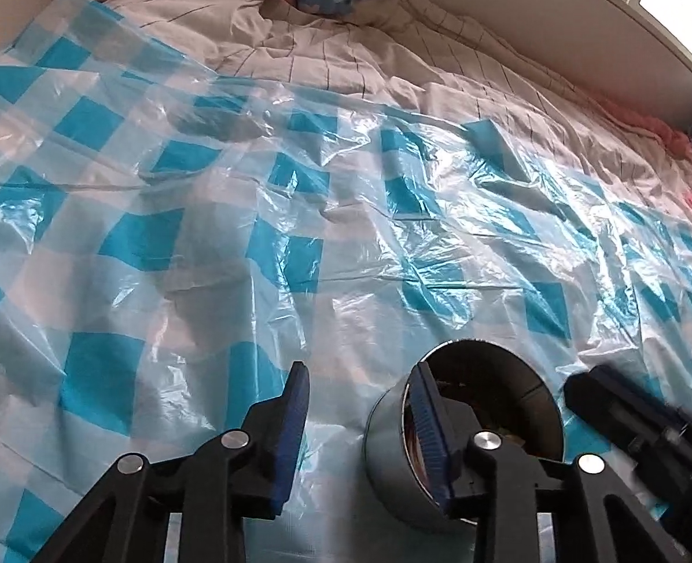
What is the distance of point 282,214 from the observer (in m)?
0.27

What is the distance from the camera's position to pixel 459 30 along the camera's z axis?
2.346ft

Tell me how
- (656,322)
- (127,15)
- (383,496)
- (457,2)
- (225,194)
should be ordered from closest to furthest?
(383,496) < (225,194) < (656,322) < (127,15) < (457,2)

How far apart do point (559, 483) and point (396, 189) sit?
0.30 m

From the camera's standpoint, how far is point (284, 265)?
23.1 centimetres

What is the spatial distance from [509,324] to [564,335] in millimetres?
65

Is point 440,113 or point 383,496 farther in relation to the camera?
point 440,113

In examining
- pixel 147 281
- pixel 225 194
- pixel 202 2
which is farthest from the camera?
pixel 202 2

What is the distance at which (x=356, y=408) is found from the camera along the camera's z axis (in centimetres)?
18.3

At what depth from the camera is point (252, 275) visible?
199mm

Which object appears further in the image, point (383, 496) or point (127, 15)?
point (127, 15)

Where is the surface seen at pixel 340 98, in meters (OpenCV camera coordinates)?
(-0.008, -0.242, 0.430)

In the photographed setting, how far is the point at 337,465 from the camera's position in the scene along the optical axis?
160mm

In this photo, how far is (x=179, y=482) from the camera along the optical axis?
6.9cm

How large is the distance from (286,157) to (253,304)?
0.628 feet

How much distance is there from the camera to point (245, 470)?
75 millimetres

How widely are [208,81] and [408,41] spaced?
56.4 centimetres

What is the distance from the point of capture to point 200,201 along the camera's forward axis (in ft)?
0.79

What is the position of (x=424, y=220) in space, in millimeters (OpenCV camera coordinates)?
(69, -53, 304)

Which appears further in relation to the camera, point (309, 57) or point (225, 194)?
point (309, 57)

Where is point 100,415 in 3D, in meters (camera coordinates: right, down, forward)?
(-0.125, 0.067, 0.140)

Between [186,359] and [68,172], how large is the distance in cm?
19.8

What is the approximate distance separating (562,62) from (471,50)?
14.68 inches
